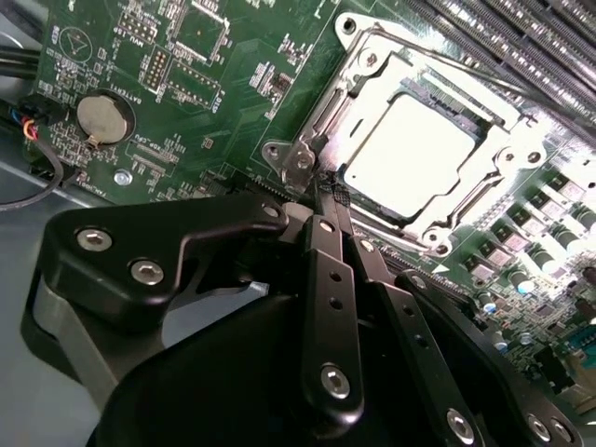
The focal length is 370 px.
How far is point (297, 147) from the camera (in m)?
0.151
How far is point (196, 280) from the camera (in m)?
0.096
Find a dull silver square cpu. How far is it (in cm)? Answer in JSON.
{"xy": [416, 158], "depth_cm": 14.8}
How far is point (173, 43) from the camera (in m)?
0.137
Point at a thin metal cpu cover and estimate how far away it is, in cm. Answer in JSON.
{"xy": [507, 154], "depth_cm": 14.8}
